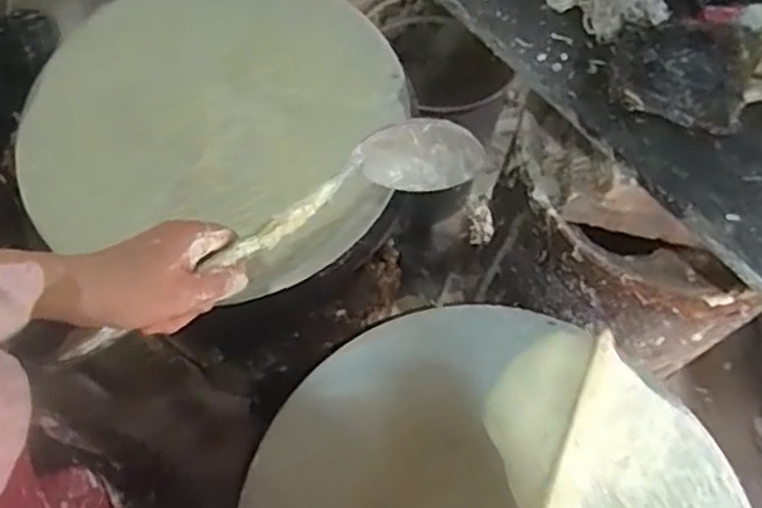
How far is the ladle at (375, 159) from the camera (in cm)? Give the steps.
Opposite edges: (55, 356), (488, 156)
Physical size ≈ 34.2 cm
Apparent size = √((488 − 55)² + (356 − 156)²) = 477 px
Focal length ≈ 720 px
Distance = focal length × physical size ÷ apparent size = 720 × 34.2 ÷ 477 = 51.6 cm
